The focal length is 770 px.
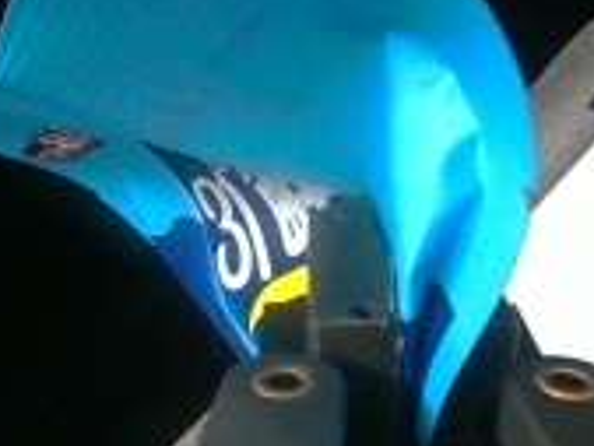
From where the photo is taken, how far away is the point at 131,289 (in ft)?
3.767

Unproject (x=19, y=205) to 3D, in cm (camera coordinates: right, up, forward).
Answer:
(-37.3, 2.4, 103.2)

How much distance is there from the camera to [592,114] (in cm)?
145.3

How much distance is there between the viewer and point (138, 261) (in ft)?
3.723

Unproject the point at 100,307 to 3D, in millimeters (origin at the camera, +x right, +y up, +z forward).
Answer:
(-291, -125, 1135)

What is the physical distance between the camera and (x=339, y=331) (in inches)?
3.11

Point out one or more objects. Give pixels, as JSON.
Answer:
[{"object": "blue snack bag", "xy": [300, 71]}]

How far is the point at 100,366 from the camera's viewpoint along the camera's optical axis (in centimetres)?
117.3

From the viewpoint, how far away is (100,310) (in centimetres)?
113.8

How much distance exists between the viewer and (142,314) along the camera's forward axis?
1173 mm

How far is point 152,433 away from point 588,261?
97.8cm

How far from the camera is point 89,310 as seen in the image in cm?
113.0
